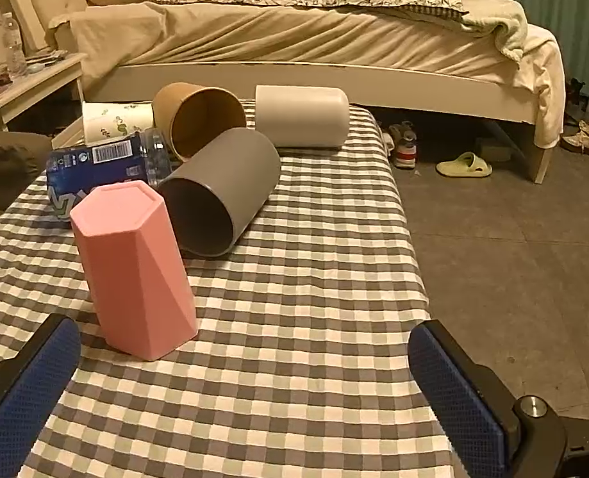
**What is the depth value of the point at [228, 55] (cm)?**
Roughly 120.2 cm.

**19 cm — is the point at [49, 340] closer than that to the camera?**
Yes.

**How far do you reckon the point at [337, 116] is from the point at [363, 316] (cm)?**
Roughly 23.5 cm.

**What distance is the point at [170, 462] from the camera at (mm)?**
Roughly 176 mm.

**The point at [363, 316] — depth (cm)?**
Roughly 26.3 cm.

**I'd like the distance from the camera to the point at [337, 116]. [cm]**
Roughly 41.0 cm.

